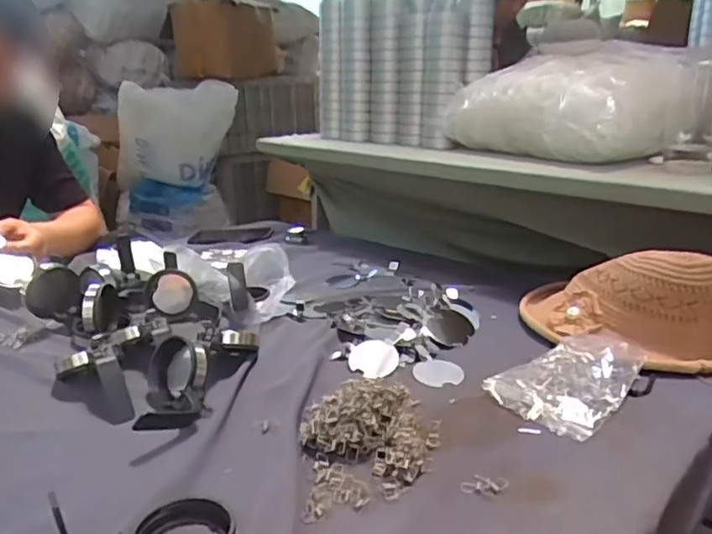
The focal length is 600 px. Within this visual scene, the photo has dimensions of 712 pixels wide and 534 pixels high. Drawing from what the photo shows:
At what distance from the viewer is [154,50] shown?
8.811 feet

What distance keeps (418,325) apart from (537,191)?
0.254 meters

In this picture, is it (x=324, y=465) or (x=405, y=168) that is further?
(x=405, y=168)

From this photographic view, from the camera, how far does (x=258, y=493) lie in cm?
48.4

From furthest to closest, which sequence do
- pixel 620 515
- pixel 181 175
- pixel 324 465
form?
pixel 181 175, pixel 324 465, pixel 620 515

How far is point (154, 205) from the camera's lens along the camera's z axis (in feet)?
8.003

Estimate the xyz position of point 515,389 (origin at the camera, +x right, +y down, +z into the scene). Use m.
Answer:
(0.162, 0.124, 0.609)

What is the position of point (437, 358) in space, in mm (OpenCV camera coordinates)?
(94, 106, 700)

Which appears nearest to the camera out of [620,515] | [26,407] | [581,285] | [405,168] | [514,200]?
[620,515]

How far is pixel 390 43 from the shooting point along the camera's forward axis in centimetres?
101.5

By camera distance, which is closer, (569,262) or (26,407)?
(26,407)

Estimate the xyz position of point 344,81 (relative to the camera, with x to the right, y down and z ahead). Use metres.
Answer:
(-0.021, -0.342, 1.108)

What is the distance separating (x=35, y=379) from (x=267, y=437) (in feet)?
0.941

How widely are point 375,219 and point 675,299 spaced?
0.751 meters

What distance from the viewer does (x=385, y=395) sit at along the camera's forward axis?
0.540m

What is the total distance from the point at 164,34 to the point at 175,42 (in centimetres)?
7.6

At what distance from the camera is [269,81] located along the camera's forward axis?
2658 millimetres

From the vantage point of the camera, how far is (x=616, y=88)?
0.810m

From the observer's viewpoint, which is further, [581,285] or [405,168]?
[405,168]

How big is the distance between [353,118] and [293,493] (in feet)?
2.622

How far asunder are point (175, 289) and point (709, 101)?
0.820m

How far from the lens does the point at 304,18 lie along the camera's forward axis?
8.612 ft

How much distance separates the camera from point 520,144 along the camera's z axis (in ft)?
3.137
